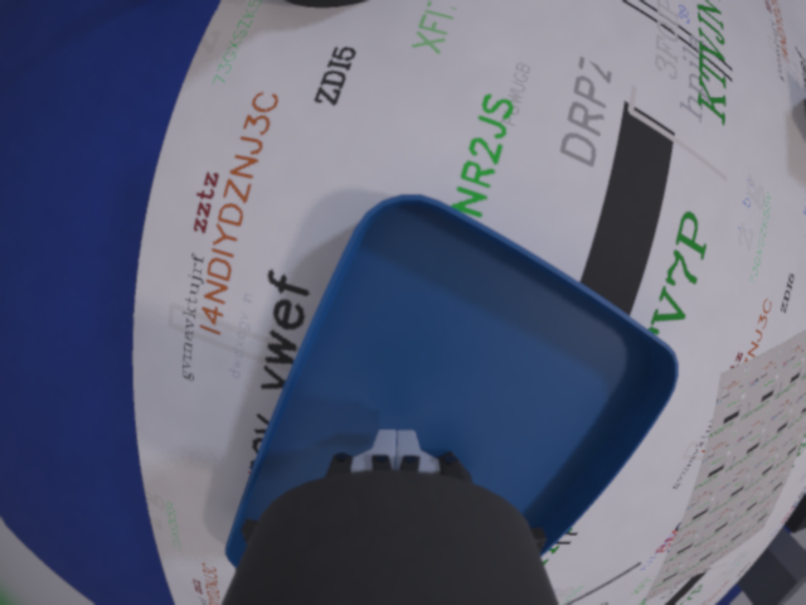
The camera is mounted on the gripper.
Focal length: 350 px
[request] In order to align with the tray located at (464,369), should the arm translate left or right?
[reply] right
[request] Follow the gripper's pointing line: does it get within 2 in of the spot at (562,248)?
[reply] nope
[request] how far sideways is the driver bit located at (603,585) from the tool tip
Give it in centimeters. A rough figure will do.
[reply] 18 right
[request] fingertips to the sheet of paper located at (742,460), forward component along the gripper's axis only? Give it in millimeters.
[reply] 15
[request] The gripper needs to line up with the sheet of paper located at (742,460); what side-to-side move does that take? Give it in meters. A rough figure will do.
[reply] 0.30 right
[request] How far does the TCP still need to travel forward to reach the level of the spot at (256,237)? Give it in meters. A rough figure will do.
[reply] 0.02
